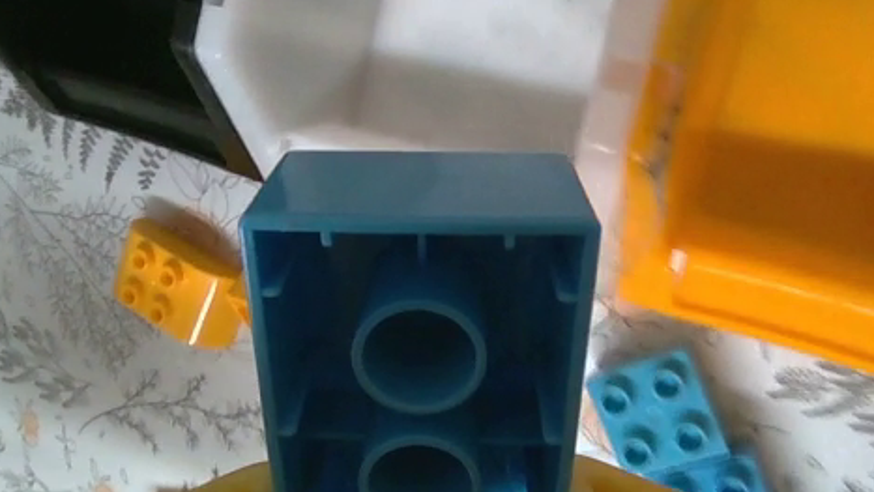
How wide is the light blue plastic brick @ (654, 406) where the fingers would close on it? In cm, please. 3.1
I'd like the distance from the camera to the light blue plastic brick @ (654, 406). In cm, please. 21.2
